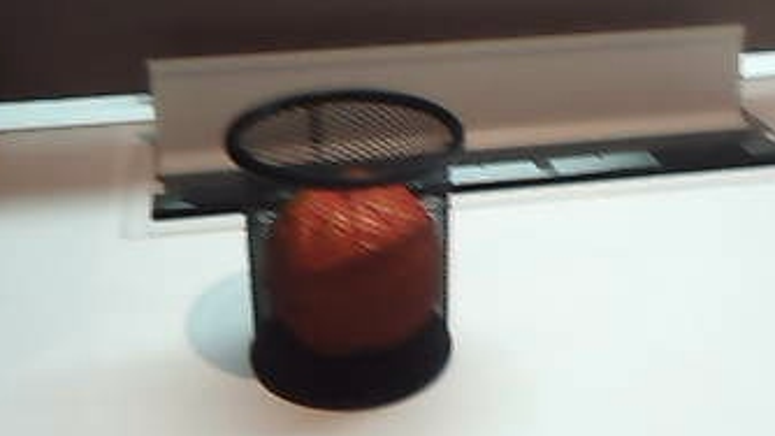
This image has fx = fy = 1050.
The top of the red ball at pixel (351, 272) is 8 cm above the work surface.
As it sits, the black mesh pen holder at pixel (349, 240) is 9 cm tall.
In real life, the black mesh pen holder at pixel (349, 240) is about 13 cm long.
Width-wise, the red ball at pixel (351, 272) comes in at 7 cm.
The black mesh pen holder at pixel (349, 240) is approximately 8 cm in width.
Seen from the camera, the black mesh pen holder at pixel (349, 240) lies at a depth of 38 cm.
